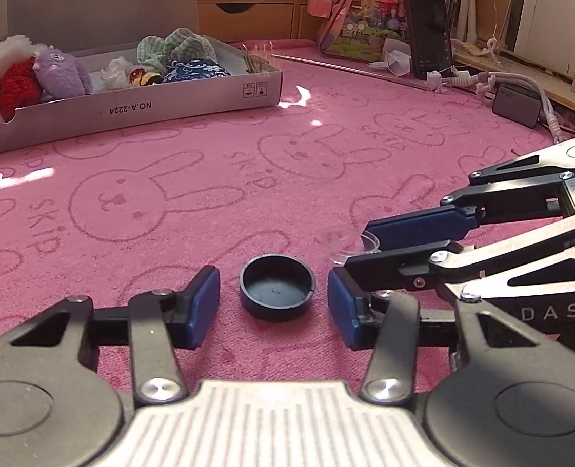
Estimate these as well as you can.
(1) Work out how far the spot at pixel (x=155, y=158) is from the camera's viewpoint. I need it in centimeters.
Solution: 26.3
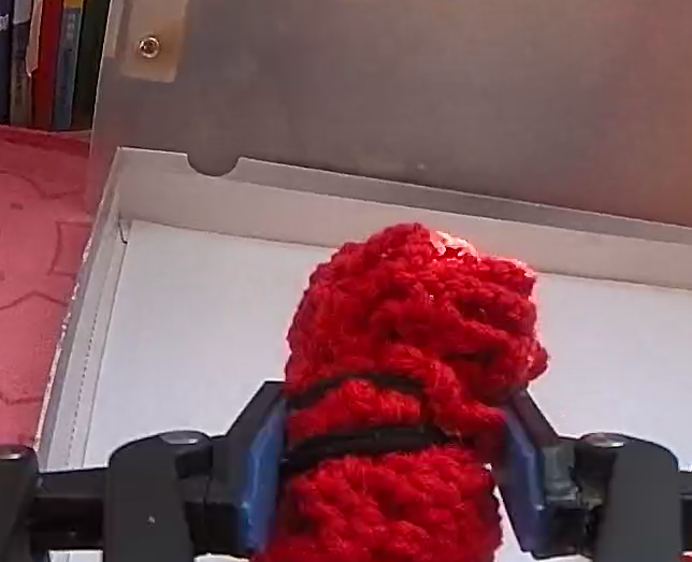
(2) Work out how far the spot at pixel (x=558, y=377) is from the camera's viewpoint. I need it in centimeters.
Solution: 29.9
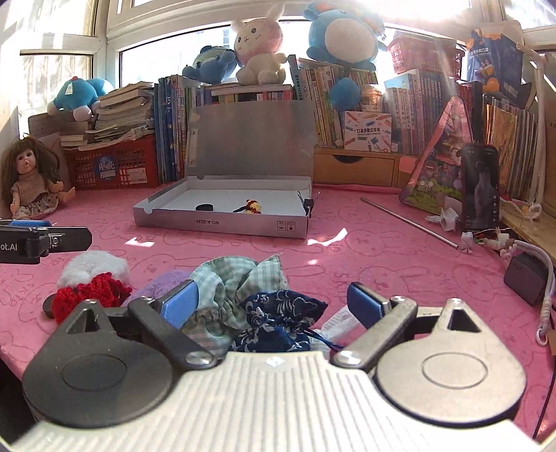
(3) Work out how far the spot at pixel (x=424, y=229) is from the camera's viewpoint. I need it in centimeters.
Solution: 39.0
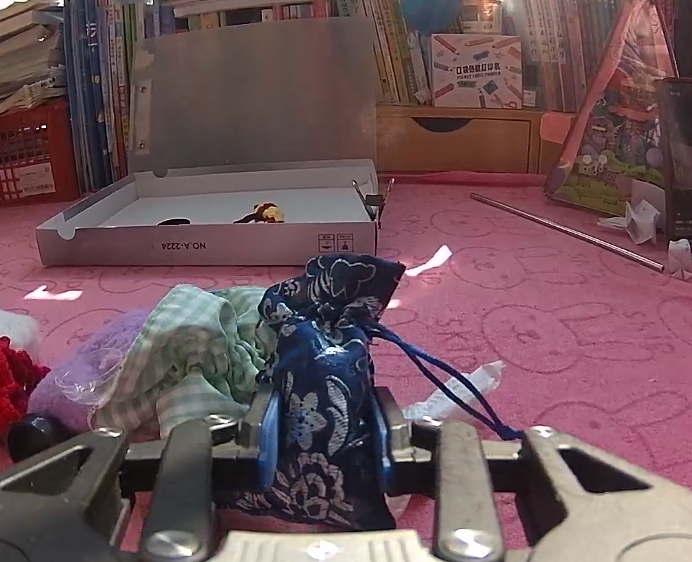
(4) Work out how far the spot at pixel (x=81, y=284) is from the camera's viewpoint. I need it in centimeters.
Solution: 37.0
